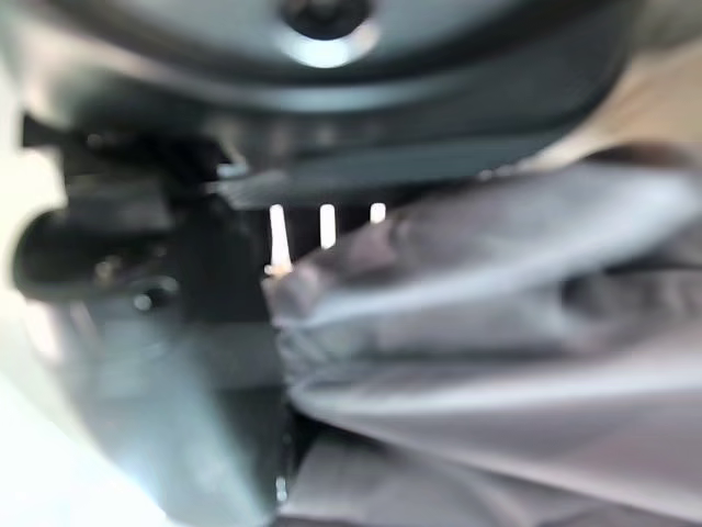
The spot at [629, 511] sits 73 mm from the camera.
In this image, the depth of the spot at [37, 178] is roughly 178 mm.
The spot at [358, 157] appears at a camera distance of 64 mm.
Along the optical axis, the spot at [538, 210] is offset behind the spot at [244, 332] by 26 mm.
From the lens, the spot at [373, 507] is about 78 mm away.
